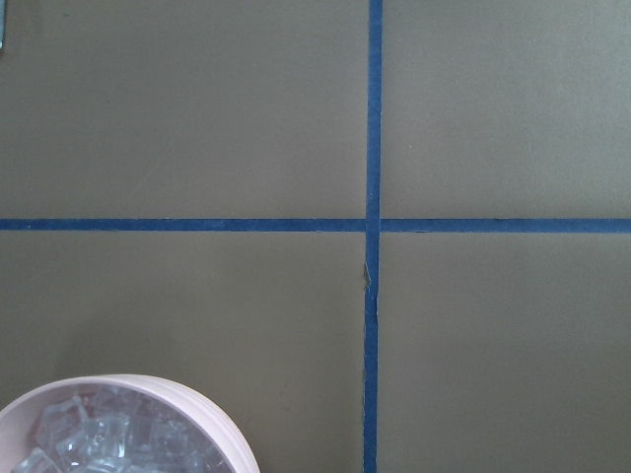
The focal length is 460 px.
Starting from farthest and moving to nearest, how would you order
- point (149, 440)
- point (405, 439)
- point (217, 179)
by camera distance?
point (217, 179)
point (405, 439)
point (149, 440)

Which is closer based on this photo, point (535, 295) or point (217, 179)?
point (535, 295)

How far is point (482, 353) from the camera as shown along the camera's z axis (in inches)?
12.73

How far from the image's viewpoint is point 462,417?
1.063 feet

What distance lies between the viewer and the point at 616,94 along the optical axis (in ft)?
1.035

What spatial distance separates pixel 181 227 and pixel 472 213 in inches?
8.77

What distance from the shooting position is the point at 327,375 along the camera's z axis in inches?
13.40

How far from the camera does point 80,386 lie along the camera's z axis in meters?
0.292

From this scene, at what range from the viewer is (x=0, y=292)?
1.275 ft

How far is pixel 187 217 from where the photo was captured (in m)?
0.363

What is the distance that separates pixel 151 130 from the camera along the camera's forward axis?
37.1 cm

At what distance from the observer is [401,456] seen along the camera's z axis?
1.081ft

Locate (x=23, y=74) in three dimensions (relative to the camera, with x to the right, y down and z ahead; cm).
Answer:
(-25.4, -13.9, 39.4)

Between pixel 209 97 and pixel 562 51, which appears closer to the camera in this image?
pixel 562 51

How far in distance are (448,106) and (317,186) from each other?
0.367 feet

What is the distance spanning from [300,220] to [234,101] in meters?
0.108

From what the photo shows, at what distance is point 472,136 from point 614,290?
0.143 m

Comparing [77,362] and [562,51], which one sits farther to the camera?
[77,362]

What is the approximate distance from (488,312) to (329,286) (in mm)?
115

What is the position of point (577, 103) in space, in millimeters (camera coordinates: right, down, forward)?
(183, -92, 319)

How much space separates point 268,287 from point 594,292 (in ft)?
0.757

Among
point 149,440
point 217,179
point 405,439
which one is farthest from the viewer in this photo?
point 217,179

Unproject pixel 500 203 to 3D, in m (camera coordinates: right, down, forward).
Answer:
(0.131, -0.022, 0.325)
